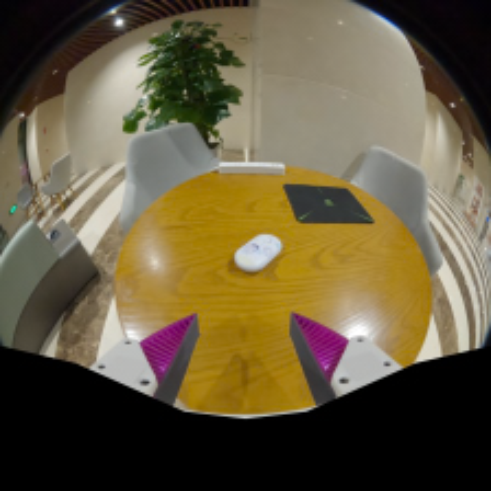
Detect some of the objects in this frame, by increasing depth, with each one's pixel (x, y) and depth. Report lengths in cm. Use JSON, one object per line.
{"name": "white computer mouse", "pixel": [259, 250], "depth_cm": 35.1}
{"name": "black mouse pad", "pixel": [312, 204], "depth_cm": 50.9}
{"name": "white rectangular box", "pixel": [224, 167], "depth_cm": 64.5}
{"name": "grey chair", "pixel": [158, 161], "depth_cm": 101.9}

